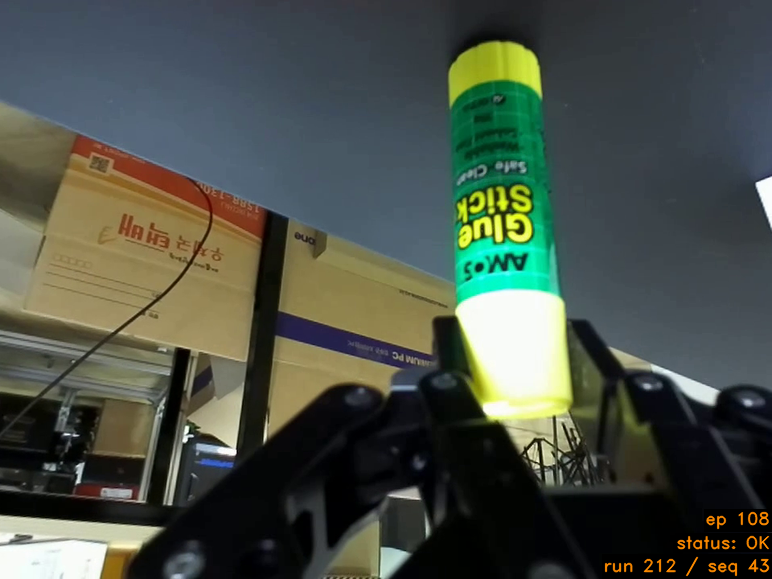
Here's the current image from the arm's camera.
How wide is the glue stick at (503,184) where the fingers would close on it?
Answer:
2.8 cm
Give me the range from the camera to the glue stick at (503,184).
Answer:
16.6 cm
